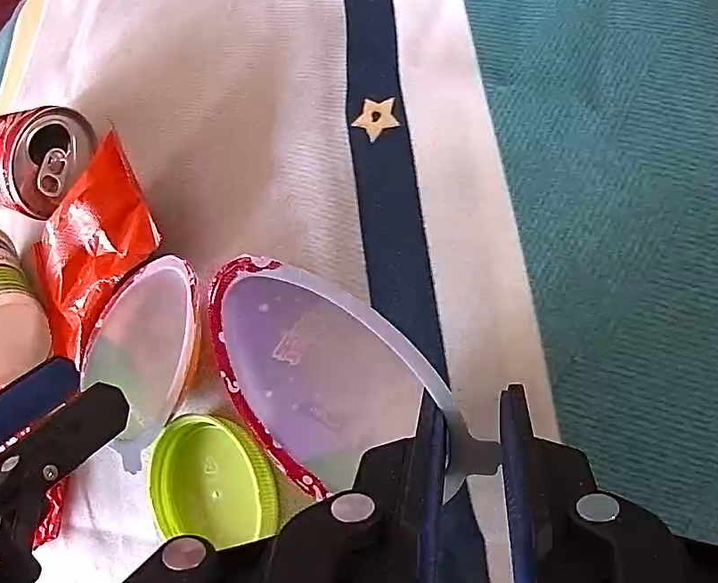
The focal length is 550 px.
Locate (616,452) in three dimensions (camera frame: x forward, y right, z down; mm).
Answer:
(121, 63, 41)

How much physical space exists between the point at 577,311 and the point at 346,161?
0.294 feet

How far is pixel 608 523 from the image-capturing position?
0.069m

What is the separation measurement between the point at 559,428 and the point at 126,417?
13.9 centimetres

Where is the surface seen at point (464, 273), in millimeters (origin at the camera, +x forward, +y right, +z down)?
(151, 29, -5)

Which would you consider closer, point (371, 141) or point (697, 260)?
point (697, 260)

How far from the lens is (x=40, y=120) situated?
0.225 metres

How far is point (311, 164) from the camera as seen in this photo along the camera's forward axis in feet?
0.609

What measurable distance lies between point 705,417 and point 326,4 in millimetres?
199

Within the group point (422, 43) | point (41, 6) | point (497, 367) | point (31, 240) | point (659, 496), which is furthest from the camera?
point (41, 6)

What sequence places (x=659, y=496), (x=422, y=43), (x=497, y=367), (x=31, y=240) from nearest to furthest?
(x=659, y=496) → (x=497, y=367) → (x=422, y=43) → (x=31, y=240)

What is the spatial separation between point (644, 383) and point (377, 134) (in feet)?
0.368

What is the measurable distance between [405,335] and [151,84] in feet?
0.634

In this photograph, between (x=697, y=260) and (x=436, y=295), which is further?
(x=436, y=295)

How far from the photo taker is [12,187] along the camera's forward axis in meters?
0.218

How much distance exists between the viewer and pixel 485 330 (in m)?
0.145

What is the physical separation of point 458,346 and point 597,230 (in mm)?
49

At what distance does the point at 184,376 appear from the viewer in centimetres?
17.4

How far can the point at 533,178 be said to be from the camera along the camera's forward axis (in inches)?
5.73

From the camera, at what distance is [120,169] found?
0.206 meters

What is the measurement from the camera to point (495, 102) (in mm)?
154

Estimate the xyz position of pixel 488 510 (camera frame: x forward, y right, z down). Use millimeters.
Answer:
(135, 32, 59)

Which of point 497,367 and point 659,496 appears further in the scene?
point 497,367
